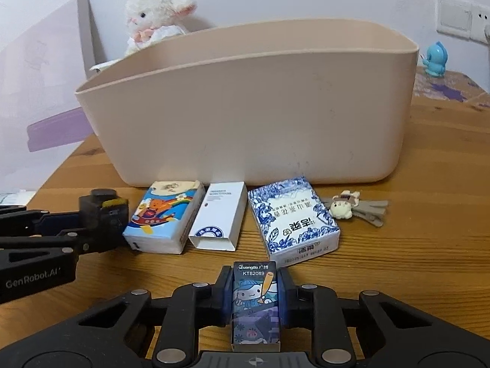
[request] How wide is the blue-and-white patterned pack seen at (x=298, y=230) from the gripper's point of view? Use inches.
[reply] Something like 1.9 in.
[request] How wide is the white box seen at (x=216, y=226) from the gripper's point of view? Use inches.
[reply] Something like 1.3 in.
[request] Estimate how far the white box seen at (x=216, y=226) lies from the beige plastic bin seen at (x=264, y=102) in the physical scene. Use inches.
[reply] Estimated: 3.7 in.
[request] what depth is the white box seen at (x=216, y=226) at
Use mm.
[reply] I'd estimate 204 mm.
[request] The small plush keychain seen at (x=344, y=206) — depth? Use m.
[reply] Around 0.198 m.
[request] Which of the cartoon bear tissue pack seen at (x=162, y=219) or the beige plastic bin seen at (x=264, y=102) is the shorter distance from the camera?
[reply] The beige plastic bin sits closer.
